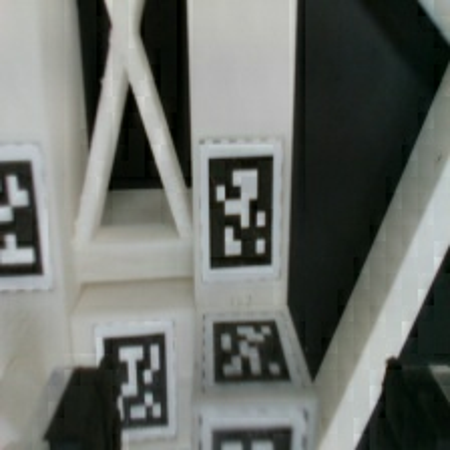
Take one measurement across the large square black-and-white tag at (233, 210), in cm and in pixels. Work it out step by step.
Physical size ≈ 2.4 cm
Edges: (201, 210), (280, 210)
Size in pixels = 280 - 201 = 79 px
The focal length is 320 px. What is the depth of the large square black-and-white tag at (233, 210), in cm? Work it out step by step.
Distance from the camera = focal length × physical size / size in pixels = 320 × 2.4 / 79 = 9.7 cm
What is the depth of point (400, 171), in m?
0.20
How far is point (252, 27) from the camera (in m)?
0.09
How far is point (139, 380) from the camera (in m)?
0.11
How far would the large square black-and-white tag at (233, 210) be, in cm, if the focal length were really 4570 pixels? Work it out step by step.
Distance from the camera = focal length × physical size / size in pixels = 4570 × 2.4 / 79 = 138.8 cm
